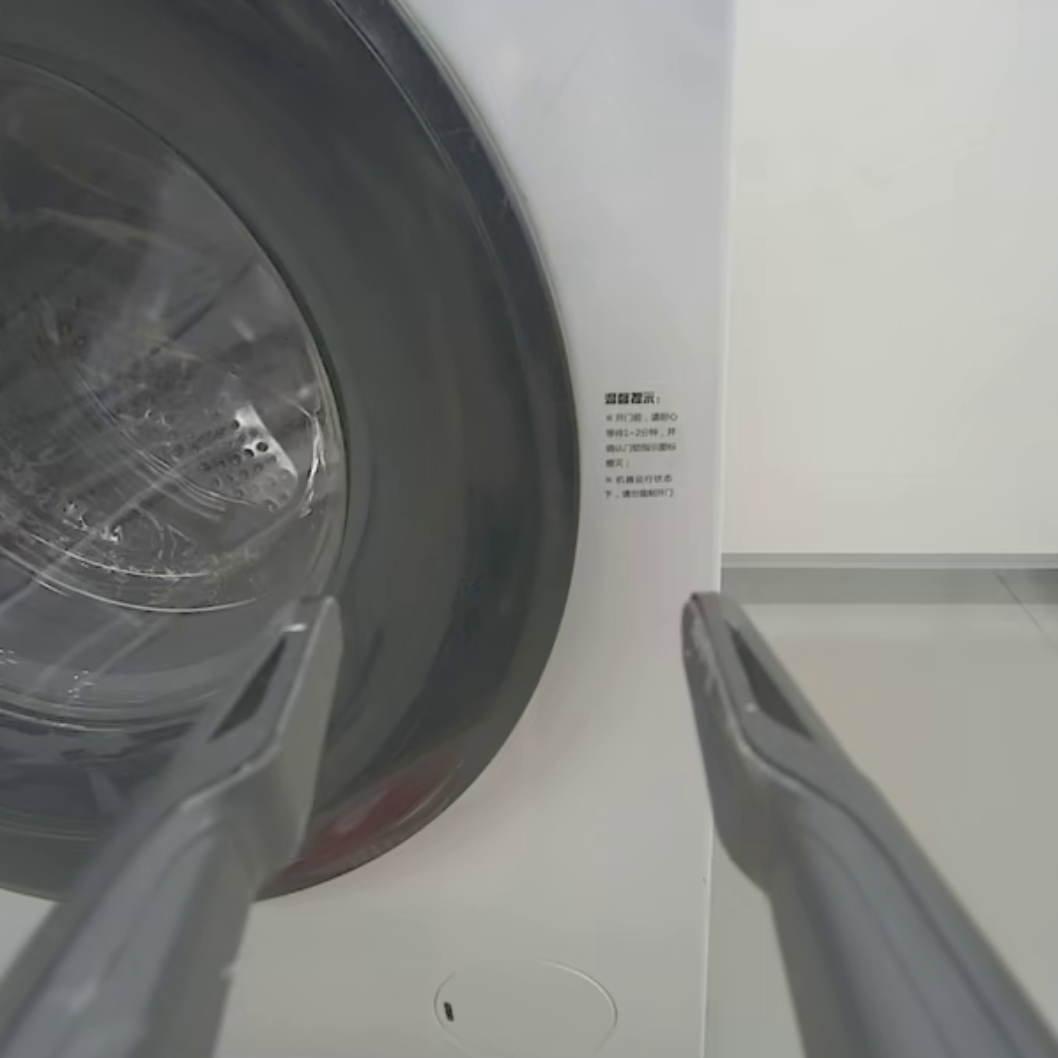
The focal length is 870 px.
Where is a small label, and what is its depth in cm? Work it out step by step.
Pixel: (637, 414)
Endpoints: (641, 391), (641, 501)
Apparent span = 501 - 391 = 110 px
Real span ≈ 4.5 cm
Distance = focal length · real span / apparent span = 870 · 4.5 / 110 = 35.6 cm
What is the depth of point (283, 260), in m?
0.319
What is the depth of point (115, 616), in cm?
45.2
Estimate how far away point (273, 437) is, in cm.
42.2
